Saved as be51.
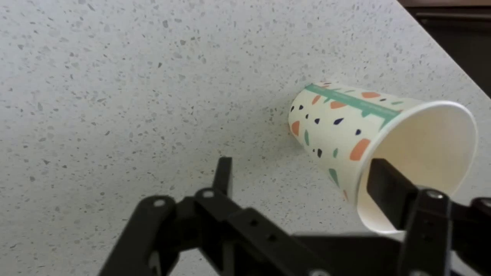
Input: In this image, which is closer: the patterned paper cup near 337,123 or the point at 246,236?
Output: The point at 246,236.
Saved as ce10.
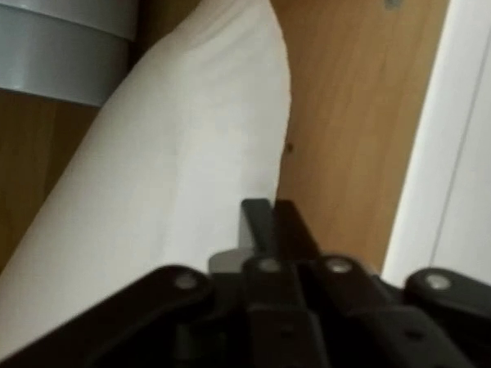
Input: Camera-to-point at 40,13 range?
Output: Approximately 9.3 in.
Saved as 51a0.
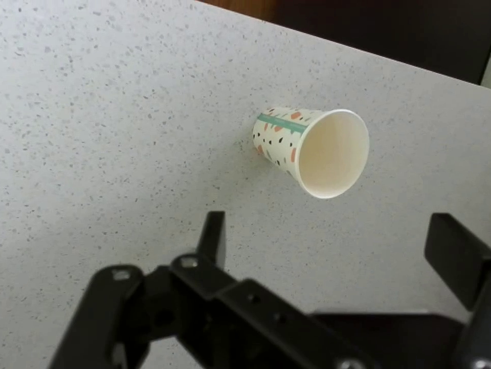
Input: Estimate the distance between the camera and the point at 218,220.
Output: Approximately 5.8 in.
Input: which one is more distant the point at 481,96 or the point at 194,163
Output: The point at 481,96.
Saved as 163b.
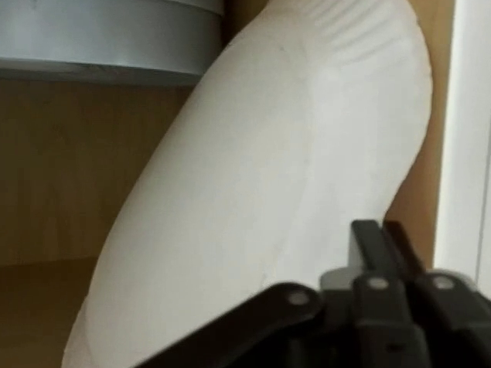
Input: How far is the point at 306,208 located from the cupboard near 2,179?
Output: Approximately 13.1 in.
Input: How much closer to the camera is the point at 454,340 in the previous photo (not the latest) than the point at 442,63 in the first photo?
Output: 7.7 in.
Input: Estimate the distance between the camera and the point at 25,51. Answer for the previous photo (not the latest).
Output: Approximately 12.2 in.
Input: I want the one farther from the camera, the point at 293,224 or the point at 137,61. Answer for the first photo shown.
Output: The point at 293,224.
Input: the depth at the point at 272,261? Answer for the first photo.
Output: Approximately 2.9 in.
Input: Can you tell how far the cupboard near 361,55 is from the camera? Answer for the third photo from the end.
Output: Approximately 7.2 in.
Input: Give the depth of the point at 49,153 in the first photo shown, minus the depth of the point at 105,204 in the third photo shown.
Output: -7.2 in.
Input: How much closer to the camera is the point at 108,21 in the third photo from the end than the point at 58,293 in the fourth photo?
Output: 5.1 in.
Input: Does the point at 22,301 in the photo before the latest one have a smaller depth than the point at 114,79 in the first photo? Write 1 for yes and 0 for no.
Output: 0
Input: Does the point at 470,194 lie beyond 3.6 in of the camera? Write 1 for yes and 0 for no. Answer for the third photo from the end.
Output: 1
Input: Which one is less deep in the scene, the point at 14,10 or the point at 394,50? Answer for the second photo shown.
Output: The point at 394,50.
